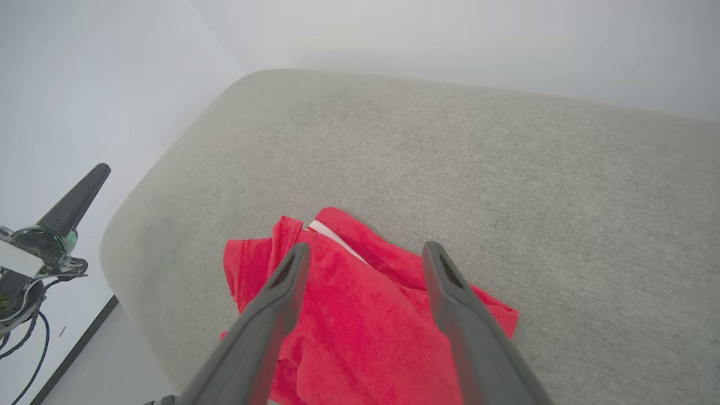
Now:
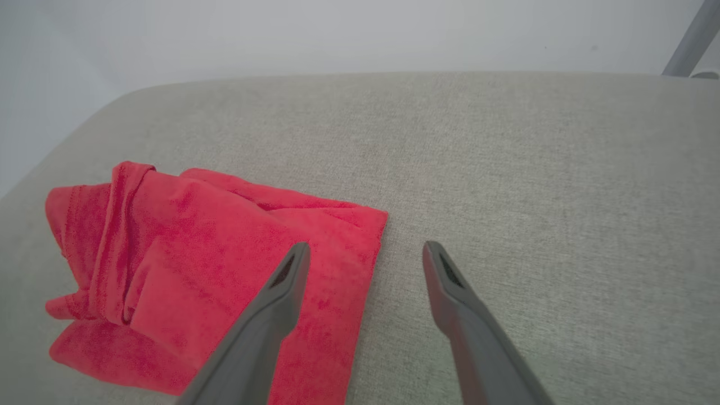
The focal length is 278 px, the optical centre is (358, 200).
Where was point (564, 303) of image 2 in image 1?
out of view
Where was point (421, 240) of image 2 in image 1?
[548, 350]
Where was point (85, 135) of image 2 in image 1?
[219, 125]
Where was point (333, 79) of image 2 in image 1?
[463, 107]
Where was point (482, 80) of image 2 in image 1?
[653, 143]
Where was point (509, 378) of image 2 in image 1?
on the gripper
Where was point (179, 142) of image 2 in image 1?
[305, 159]
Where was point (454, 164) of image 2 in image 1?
[601, 265]
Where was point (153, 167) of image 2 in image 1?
[304, 225]
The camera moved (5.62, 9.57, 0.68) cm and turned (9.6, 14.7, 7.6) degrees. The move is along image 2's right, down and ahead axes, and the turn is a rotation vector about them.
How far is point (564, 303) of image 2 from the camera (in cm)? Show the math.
Match in image 1: out of view, so can't triangulate
Depth by eye ≈ 15.7 cm
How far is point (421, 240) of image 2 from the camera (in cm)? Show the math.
Match in image 1: (548, 350)
Lens distortion: small
Corrected for the turn = (548, 350) rotated by (-9.6, -14.7, -7.6) degrees = (489, 367)
Disparity in y = 367 - 240 = 127 px
Pixels from centre = 367 - 200 = 167 px
Depth = (focal length × move down - pixels from centre × move ahead) / disparity = (278 × 9.57 - 167 × 0.68) / 127 = (2660.46 - 113.56) / 127 = 2546.9 / 127 = 20.1 cm
